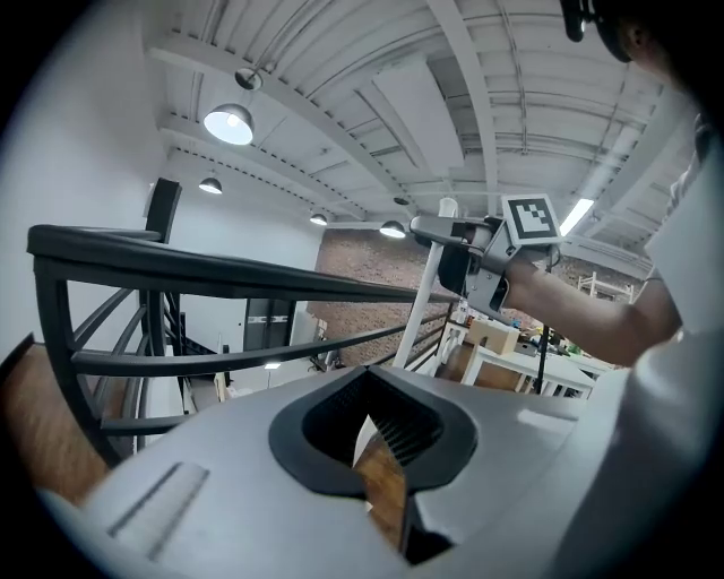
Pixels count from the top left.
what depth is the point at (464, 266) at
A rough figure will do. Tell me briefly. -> Maybe 0.2 metres.
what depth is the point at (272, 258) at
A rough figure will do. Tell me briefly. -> Maybe 5.4 metres.
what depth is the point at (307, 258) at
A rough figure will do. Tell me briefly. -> Maybe 6.5 metres.
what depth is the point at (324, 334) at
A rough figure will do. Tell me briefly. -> Maybe 6.2 metres.
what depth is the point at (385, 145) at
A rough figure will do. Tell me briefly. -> Maybe 2.2 metres.
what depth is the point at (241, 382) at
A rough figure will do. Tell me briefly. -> Maybe 4.1 metres.
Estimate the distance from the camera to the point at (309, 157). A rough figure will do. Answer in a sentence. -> The camera is 2.9 metres from the point at (309, 157).
